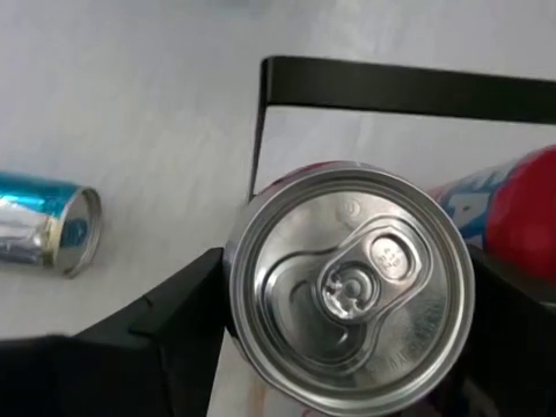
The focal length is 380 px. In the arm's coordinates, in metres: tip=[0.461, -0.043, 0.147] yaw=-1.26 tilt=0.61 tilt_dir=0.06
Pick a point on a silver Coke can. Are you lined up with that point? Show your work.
Silver Coke can: at (349, 272)
Spot straight below the gripper: (338, 272)
Error right in the picture ~ -0.004 m
Error up in the picture ~ -0.002 m
Picture right, in the arm's axes = (cos(yaw), sin(yaw)) = (cos(-1.26), sin(-1.26)) = (0.306, -0.952)
Picture up, in the arm's axes = (-sin(yaw), cos(yaw)) = (0.952, 0.306)
Move = error right * picture right + error up * picture up = -0.004 * (0.306, -0.952) + (-0.002) * (0.952, 0.306) = (-0.003, 0.003) m
Goal = tip + move = (0.461, -0.043) + (-0.003, 0.003) = (0.458, -0.040) m
Distance to move = sqrt((-0.003)**2 + 0.003**2) = 0.004 m
Lined up (within 0.02 m)? 0.004 < 0.02, so yes
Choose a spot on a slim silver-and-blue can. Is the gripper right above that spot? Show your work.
Slim silver-and-blue can: at (20, 219)
Spot straight below the gripper: (338, 272)
Error right in the picture ~ -0.135 m
Error up in the picture ~ 0.029 m
Picture right, in the arm's axes = (cos(yaw), sin(yaw)) = (cos(-1.26), sin(-1.26)) = (0.306, -0.952)
Picture up, in the arm's axes = (-sin(yaw), cos(yaw)) = (0.952, 0.306)
Move = error right * picture right + error up * picture up = -0.135 * (0.306, -0.952) + 0.029 * (0.952, 0.306) = (-0.014, 0.137) m
Goal = tip + move = (0.461, -0.043) + (-0.014, 0.137) = (0.447, 0.094) m
Distance to move = sqrt((-0.014)**2 + 0.137**2) = 0.138 m
Lined up (within 0.02 m)? 0.138 >= 0.02, so no
